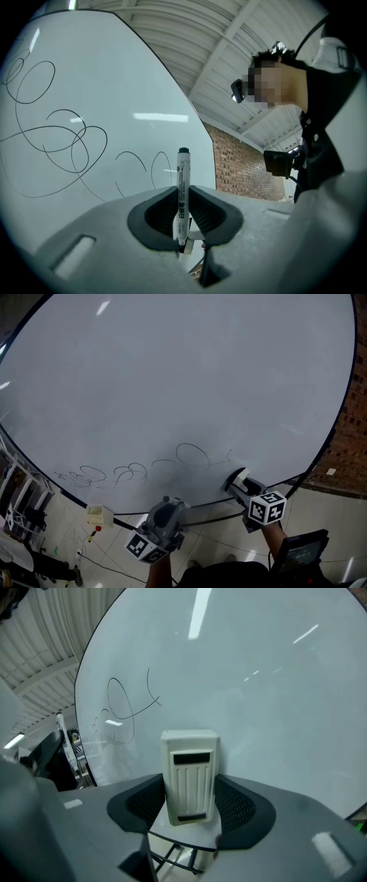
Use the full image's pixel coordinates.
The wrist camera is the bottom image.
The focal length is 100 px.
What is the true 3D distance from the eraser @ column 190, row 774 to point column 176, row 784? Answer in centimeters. 1.7
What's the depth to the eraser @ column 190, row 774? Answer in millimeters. 97
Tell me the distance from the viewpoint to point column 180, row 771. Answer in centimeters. 9.5
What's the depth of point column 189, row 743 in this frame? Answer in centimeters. 9.5
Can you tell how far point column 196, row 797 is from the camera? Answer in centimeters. 10.3
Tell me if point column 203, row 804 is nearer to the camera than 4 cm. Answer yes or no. No
